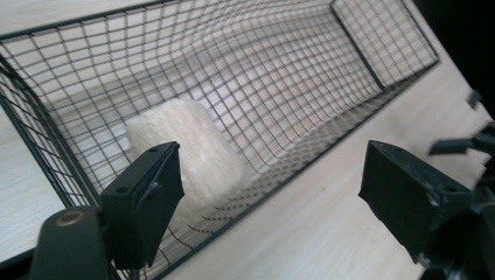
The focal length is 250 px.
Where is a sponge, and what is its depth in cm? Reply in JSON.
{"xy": [215, 170], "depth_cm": 16.0}
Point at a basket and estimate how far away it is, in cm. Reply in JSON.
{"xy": [294, 65], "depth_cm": 30.1}
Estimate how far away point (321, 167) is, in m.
0.278
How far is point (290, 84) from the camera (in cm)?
29.1
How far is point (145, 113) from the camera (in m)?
0.169
